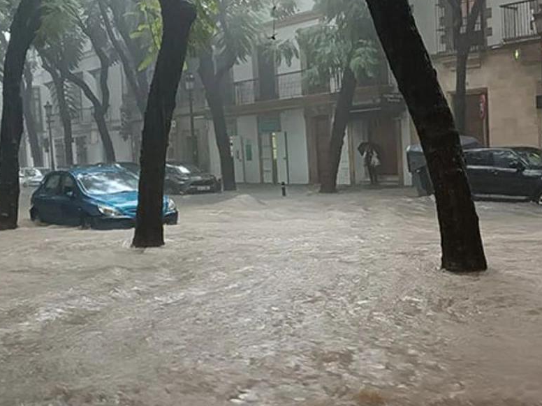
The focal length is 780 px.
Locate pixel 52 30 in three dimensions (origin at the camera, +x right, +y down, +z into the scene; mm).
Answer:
(-5293, -4181, 18739)

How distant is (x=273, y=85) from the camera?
1265 inches

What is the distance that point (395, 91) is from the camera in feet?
86.1

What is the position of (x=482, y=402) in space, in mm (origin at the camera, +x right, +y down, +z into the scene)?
(1244, 1177, 4591)

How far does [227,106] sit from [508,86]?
14.7 m

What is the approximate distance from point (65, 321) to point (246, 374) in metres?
2.59

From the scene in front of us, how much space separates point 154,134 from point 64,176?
5364mm

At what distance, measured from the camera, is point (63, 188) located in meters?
15.7

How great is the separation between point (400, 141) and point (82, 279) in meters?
18.8

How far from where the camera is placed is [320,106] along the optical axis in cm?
2967

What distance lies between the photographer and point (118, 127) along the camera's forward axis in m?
42.0

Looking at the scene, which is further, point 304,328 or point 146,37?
point 146,37

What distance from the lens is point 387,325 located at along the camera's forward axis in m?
6.51

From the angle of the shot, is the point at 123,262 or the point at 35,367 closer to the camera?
the point at 35,367

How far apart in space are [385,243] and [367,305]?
4309mm

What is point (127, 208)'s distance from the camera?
14317 mm

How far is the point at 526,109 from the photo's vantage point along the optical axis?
873 inches

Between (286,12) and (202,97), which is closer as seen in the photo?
(286,12)

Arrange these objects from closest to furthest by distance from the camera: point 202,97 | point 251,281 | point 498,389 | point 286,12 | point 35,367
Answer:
1. point 498,389
2. point 35,367
3. point 251,281
4. point 286,12
5. point 202,97

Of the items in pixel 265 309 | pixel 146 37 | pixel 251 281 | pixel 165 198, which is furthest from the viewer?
pixel 146 37

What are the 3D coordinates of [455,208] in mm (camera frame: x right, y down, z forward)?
(1908, 61, 7986)

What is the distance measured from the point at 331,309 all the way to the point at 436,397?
243 cm

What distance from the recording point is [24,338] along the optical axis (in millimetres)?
6725
